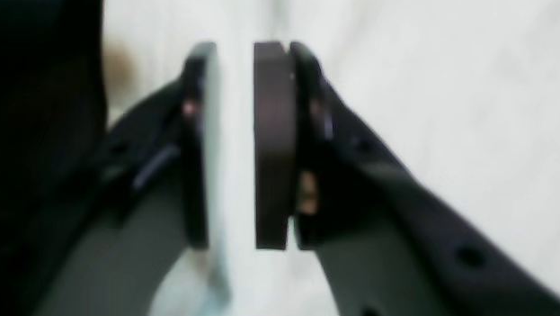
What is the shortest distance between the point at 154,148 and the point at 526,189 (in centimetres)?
15.3

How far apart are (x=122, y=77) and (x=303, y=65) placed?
3.53 inches

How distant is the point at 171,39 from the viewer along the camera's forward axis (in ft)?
0.572

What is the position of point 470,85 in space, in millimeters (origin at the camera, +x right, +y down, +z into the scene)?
(72, -28, 187)

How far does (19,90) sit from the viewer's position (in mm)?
161

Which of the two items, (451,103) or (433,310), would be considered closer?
(433,310)

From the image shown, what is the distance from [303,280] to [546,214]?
9.2cm

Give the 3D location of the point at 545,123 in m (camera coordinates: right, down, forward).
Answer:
(0.099, -0.014, 0.190)

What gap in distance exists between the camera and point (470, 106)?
18.7 centimetres

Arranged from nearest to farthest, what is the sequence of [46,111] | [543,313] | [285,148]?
[543,313] → [285,148] → [46,111]

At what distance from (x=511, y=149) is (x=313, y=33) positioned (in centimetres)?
8.5

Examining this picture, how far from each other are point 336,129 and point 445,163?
10.6 cm

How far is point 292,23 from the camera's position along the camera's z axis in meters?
0.180

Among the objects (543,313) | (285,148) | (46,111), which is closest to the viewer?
(543,313)

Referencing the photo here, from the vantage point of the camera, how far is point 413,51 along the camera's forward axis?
0.609 ft

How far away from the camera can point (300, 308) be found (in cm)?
17.7

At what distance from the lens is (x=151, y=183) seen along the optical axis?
81mm

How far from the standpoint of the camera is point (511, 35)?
0.624 feet

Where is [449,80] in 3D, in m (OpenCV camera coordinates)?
(0.064, -0.030, 0.187)

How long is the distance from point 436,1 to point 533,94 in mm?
51

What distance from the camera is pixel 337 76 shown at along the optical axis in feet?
0.597

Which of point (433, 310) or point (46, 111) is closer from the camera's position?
point (433, 310)

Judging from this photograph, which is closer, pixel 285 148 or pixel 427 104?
pixel 285 148
